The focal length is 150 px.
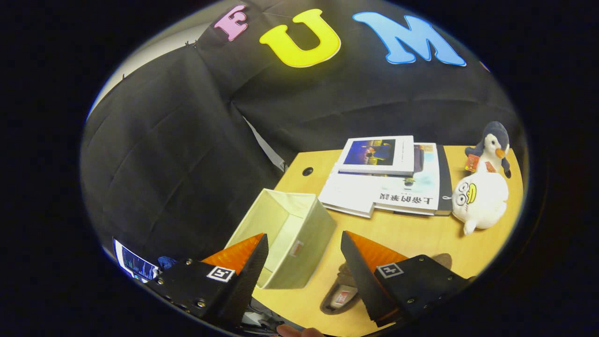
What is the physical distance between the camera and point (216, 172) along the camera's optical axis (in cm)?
81.6

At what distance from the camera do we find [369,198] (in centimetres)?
35.0

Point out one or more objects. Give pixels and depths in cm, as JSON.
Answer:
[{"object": "table", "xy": [402, 236], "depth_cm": 29.4}]

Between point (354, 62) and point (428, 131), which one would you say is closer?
point (354, 62)

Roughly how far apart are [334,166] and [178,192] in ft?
2.66

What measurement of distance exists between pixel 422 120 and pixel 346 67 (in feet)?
1.23

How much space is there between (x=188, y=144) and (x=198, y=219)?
0.50 meters

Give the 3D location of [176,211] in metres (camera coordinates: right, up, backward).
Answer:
(-0.707, -0.235, -0.604)

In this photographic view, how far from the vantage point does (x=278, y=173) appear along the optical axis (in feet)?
3.76

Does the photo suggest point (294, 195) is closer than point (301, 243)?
No

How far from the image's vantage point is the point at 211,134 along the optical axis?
0.76m

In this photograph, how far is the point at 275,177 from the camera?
1.13m

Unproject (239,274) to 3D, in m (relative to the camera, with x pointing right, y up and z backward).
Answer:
(-0.039, -0.069, -0.067)

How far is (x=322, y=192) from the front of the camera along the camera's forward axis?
446 millimetres

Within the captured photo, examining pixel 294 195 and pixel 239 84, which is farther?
pixel 239 84

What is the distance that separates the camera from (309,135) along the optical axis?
0.79 metres

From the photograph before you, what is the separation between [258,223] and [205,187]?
57.0 cm

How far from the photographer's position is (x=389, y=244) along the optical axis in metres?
0.30
